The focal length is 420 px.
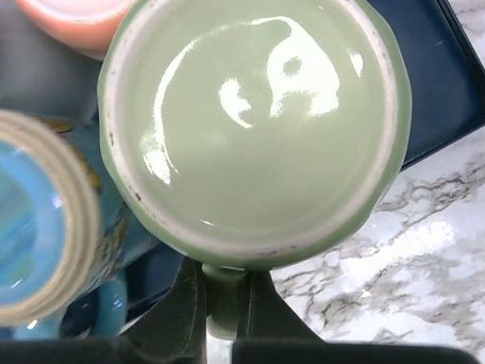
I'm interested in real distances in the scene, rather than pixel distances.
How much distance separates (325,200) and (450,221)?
0.182 metres

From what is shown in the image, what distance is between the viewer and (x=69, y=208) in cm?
14.9

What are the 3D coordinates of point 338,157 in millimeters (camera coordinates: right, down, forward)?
(22, -6, 96)

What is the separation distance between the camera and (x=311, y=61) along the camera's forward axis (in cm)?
9.6

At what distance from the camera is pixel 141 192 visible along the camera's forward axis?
0.099 meters

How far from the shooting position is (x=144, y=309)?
26.7 centimetres

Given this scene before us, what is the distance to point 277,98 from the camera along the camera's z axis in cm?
9.6

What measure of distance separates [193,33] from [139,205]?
1.63 inches

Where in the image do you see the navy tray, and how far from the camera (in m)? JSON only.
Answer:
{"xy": [437, 49], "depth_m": 0.239}

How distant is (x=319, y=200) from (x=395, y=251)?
174 millimetres

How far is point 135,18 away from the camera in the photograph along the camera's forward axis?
97mm

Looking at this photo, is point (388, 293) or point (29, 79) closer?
point (29, 79)

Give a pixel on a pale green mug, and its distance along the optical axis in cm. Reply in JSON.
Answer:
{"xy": [257, 113], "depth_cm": 9.6}

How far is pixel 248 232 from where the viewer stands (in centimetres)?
9.8

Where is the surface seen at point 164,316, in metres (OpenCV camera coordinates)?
(-0.017, 0.029, 0.088)

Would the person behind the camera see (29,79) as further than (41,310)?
Yes

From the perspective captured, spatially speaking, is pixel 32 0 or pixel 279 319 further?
pixel 32 0

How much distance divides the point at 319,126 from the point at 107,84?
5.0cm

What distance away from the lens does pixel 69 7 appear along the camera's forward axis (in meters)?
0.169
